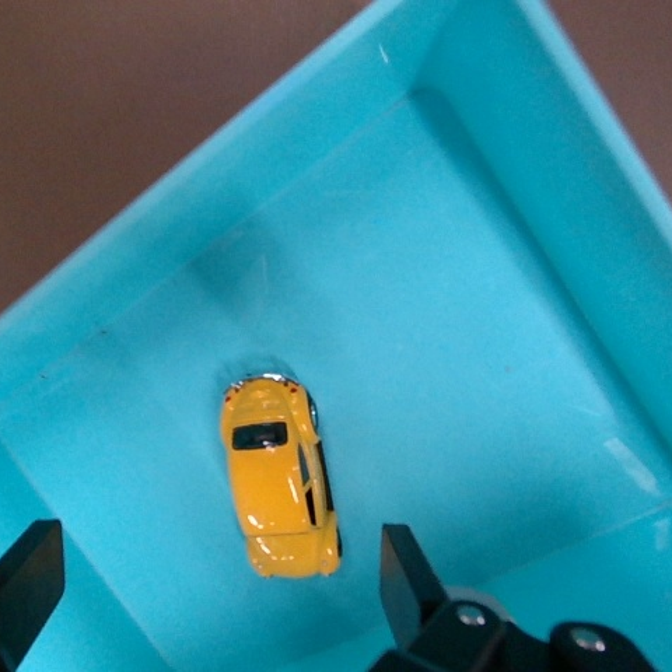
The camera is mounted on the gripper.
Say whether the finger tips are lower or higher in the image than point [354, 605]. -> higher
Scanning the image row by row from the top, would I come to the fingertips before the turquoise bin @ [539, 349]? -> no
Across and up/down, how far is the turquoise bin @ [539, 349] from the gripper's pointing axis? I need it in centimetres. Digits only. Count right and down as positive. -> 13.6, -4.5
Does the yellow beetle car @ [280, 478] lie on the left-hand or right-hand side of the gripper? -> right
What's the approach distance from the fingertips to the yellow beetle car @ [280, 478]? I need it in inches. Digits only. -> 2.8
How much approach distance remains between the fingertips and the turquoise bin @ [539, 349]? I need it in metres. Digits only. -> 0.083
